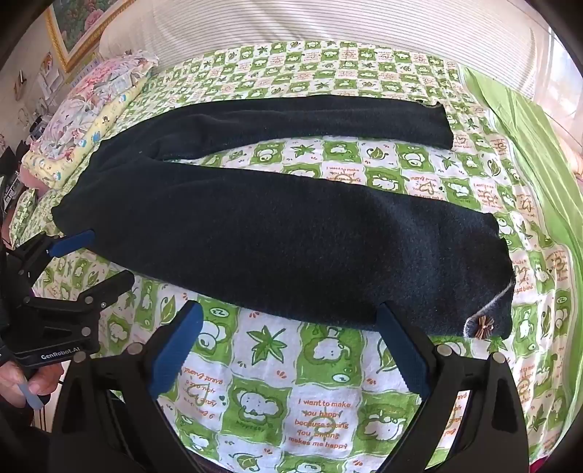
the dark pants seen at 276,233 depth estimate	0.175 m
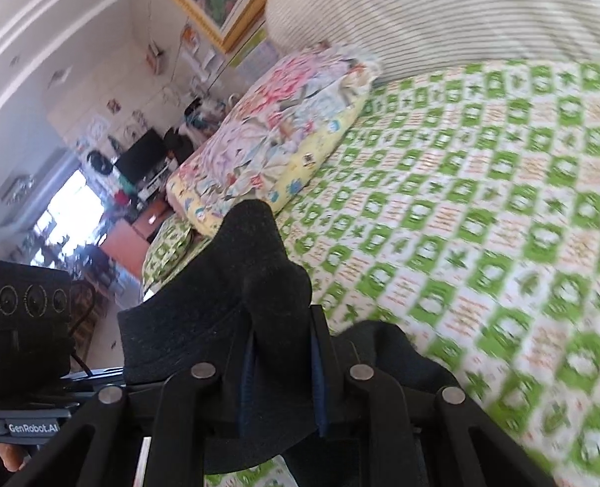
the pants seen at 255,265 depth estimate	0.112 m
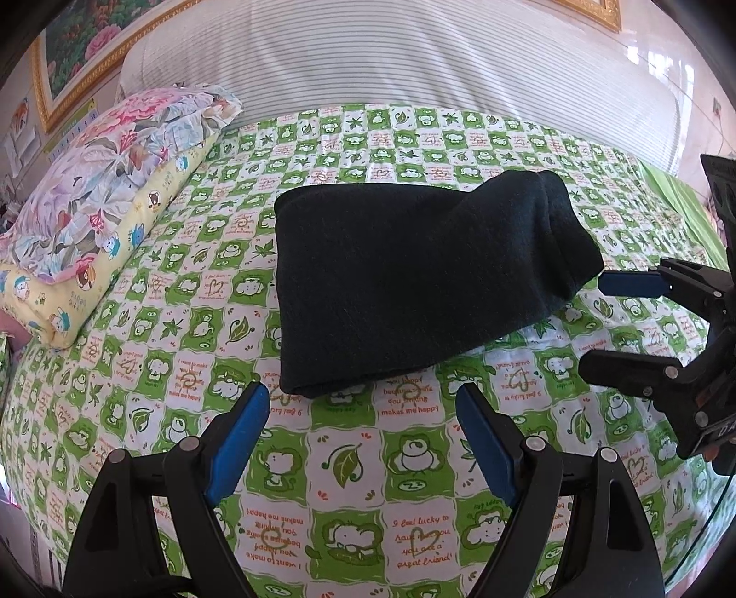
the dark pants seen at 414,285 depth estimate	0.152 m
